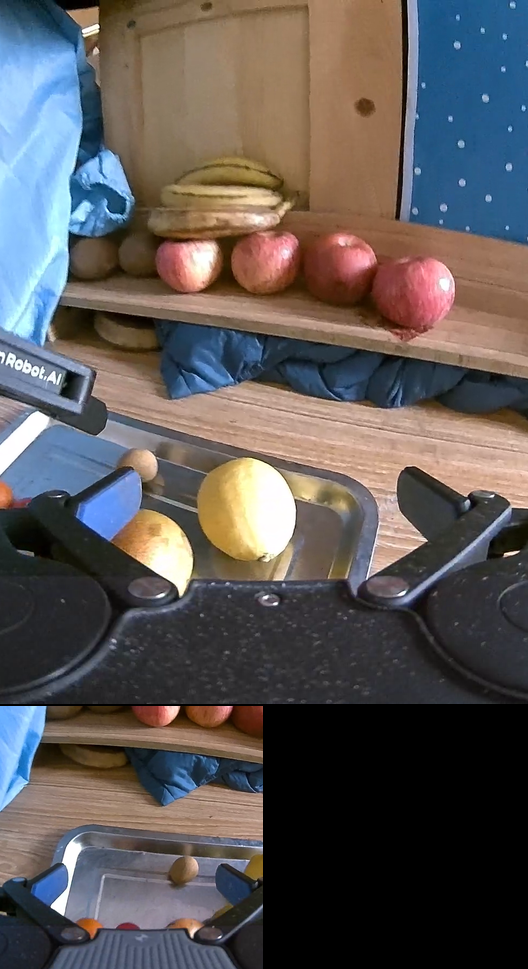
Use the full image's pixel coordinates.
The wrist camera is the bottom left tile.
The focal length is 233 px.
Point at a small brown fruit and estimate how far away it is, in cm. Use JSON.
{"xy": [183, 870], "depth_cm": 22.8}
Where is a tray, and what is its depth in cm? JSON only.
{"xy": [89, 839], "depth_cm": 25.0}
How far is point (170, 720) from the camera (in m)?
0.270
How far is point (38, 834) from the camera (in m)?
0.260
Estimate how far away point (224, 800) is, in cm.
31.1
